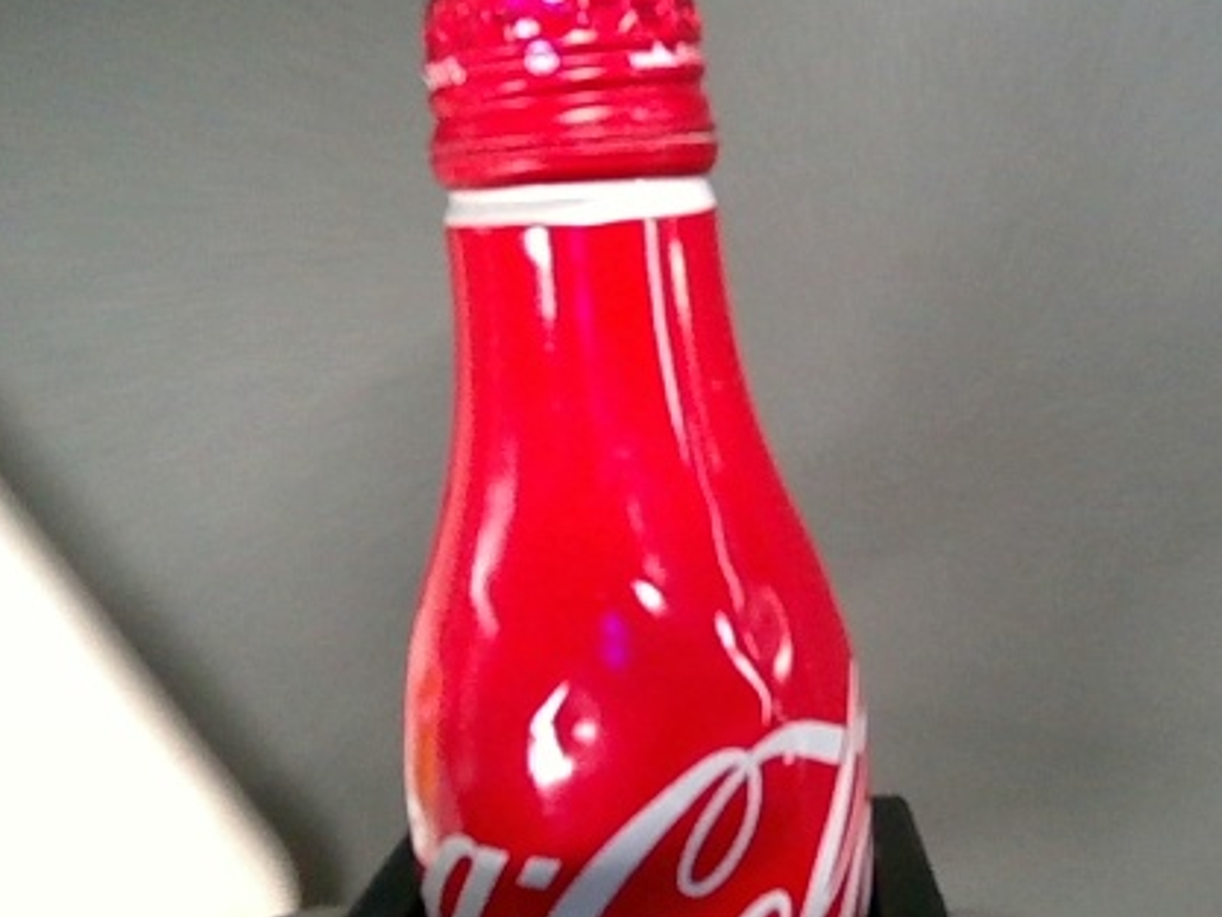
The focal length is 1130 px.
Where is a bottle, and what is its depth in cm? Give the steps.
Location: (637, 754)
Endpoints: (428, 573), (814, 559)
Apparent size = √((814 - 428)² + (573 - 559)²) = 386 px
Physical size ≈ 4.1 cm
Depth = focal length · physical size / apparent size = 1130 · 4.1 / 386 = 12.0 cm
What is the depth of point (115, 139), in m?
0.225
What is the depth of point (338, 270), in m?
0.231
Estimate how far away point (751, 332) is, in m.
0.234
